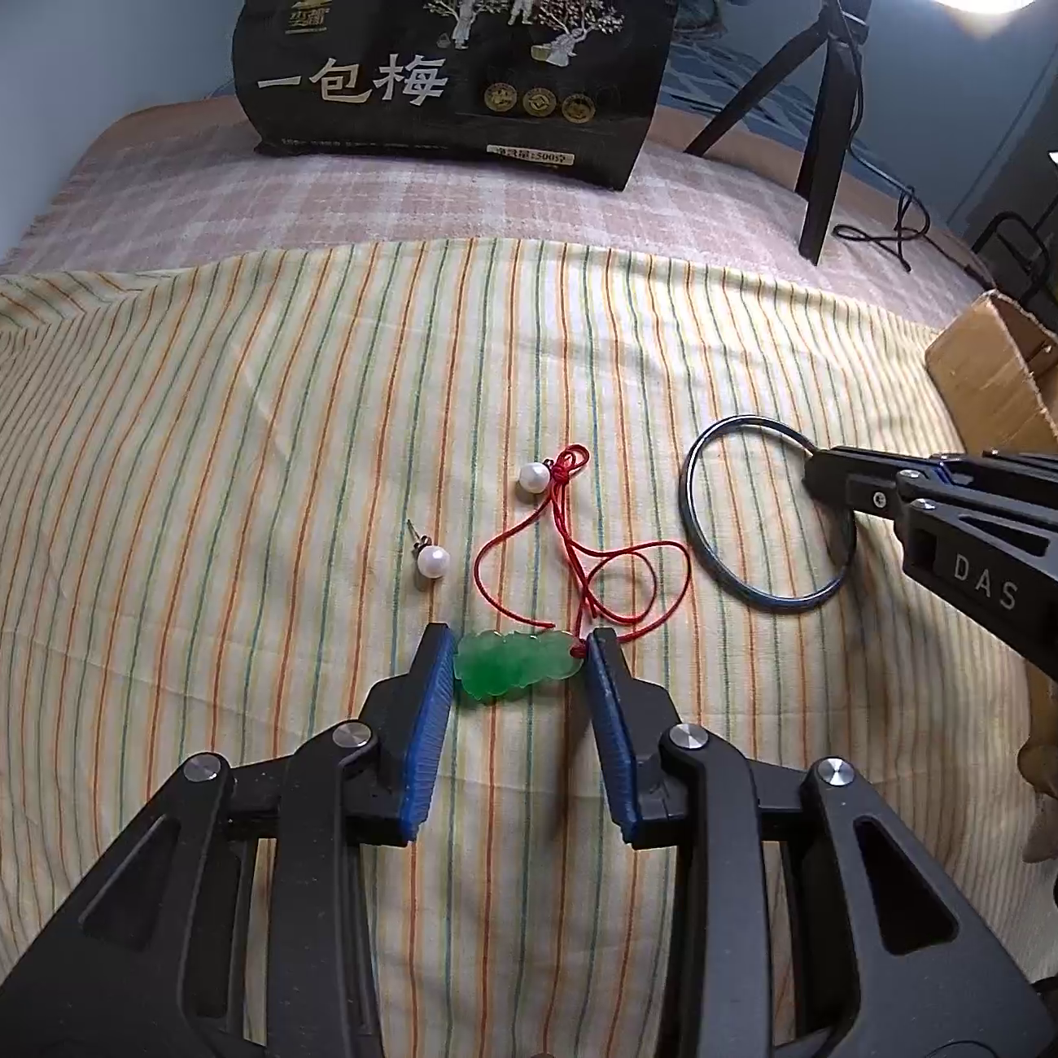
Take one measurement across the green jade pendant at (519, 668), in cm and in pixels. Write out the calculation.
True span ≈ 1.4 cm
Endpoints: (512, 633), (523, 688)
Span in pixels = √((523 - 512)² + (688 - 633)²) = 56 px
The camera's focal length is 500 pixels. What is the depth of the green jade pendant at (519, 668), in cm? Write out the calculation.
Distance = focal length · true span / span in pixels = 500 · 1.4 / 56 = 12.5 cm
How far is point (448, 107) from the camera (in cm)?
19.5
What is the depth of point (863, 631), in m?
0.137
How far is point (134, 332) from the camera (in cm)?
14.7
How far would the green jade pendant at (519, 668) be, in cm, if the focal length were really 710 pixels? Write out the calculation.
Distance = focal length · true span / span in pixels = 710 · 1.4 / 56 = 17.7 cm
